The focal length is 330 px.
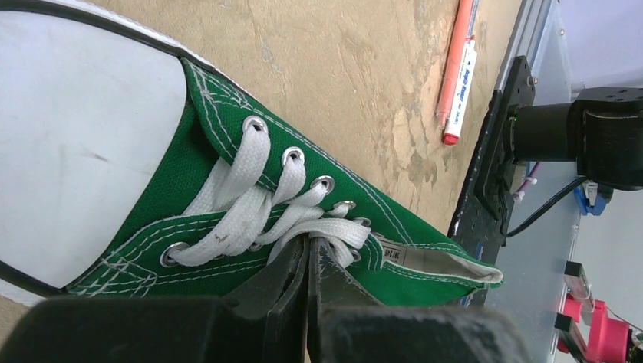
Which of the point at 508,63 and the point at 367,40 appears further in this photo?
the point at 508,63

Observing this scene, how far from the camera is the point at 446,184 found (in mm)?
303

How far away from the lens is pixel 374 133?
0.224 m

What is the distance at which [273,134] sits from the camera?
10.9cm

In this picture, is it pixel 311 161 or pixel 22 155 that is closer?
pixel 22 155

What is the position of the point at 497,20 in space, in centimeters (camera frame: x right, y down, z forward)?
(19.7, -18.1, 36.4)

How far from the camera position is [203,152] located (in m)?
0.099

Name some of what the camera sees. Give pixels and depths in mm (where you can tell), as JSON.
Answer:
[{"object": "green sneaker", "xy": [227, 214], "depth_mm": 106}, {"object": "white lace", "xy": [334, 228]}]

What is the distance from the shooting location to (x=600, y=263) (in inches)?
77.16

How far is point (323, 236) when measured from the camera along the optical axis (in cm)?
13.6

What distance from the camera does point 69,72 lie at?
7.8cm

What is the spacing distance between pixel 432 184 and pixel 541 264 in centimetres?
38.8

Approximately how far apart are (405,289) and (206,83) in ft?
0.466

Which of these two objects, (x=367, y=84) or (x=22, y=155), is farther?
(x=367, y=84)

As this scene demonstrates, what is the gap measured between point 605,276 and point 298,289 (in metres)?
2.552

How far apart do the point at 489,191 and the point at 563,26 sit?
390mm

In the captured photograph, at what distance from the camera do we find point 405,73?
9.66 inches

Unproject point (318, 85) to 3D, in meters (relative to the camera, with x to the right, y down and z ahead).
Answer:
(-0.002, -0.054, 0.187)
